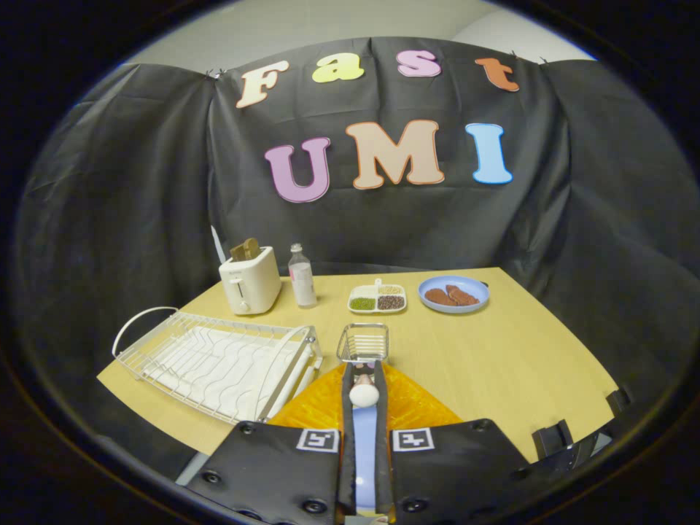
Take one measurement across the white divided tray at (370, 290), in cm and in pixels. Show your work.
Actual size ≈ 15.8 cm
Edges: (349, 297), (406, 295)
Size in pixels = √((406 − 349)² + (297 − 295)²) = 57 px
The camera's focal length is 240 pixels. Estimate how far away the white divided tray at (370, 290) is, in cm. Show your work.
Distance = focal length × actual size / size in pixels = 240 × 15.8 / 57 = 66.5 cm
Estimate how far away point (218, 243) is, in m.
1.041
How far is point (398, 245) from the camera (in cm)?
93.2
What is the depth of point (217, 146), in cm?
83.4
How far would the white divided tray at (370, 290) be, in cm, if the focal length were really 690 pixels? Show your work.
Distance = focal length × actual size / size in pixels = 690 × 15.8 / 57 = 191.3 cm
